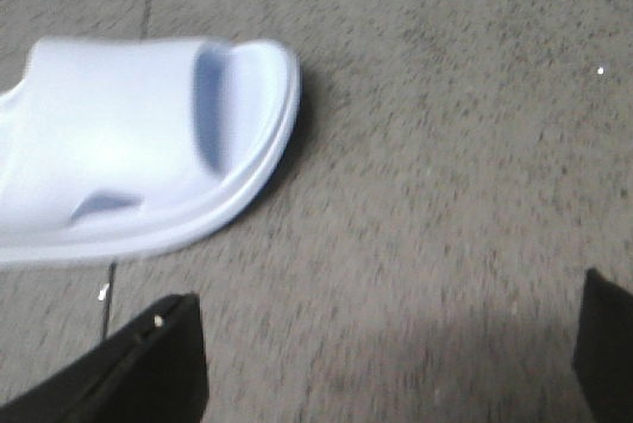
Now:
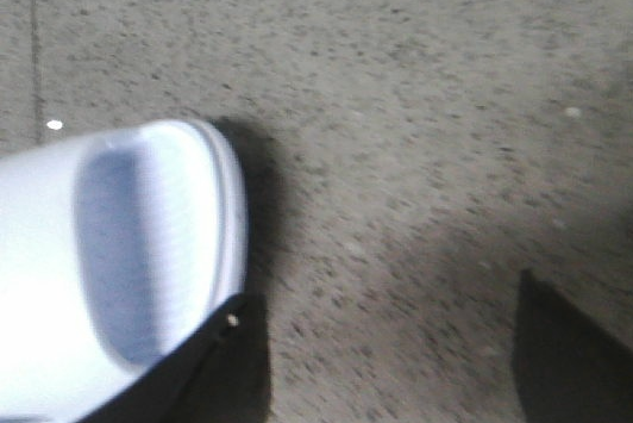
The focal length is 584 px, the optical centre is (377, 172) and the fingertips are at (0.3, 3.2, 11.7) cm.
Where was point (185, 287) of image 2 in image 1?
[242, 150]
